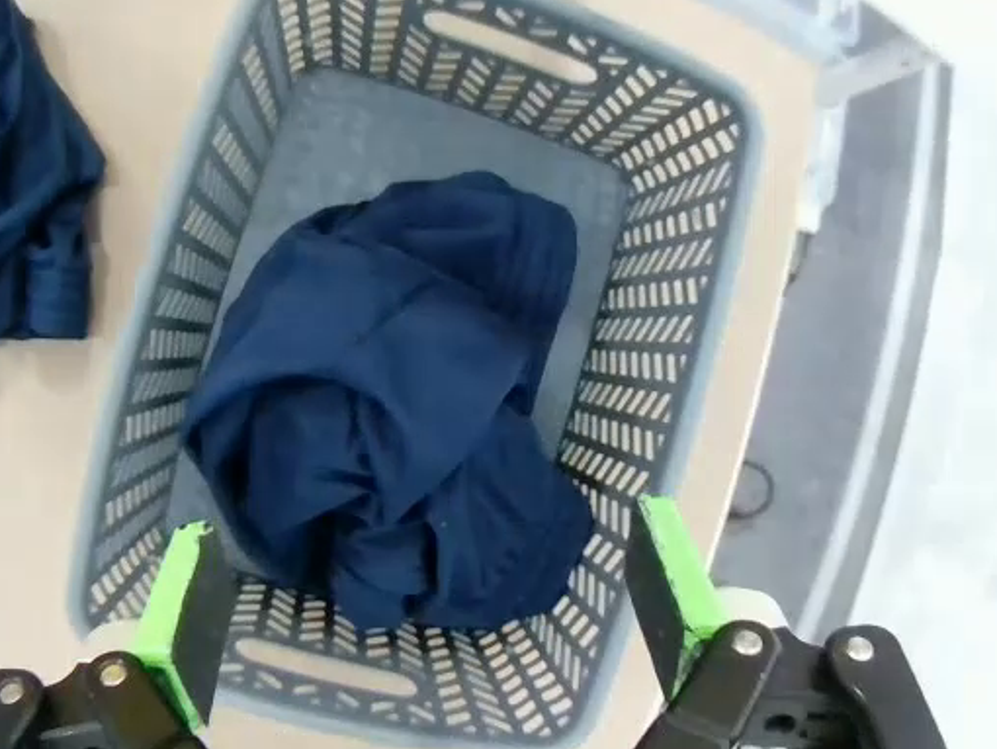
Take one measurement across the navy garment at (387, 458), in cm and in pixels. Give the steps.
True span ≈ 19.4 cm
Endpoints: (373, 202), (397, 623)
Apparent span = sqrt((397 - 373)^2 + (623 - 202)^2) = 422 px
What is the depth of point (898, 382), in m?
1.413
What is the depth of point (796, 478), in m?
1.407
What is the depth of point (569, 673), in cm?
29.3
